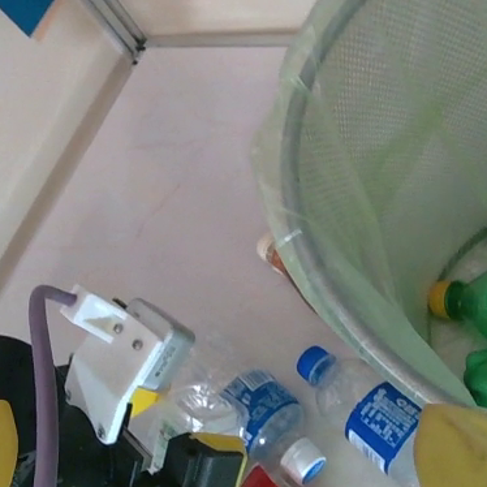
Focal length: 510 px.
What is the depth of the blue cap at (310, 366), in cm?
42.3
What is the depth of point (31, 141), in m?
0.78
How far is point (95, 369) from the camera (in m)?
0.28
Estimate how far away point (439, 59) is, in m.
0.28
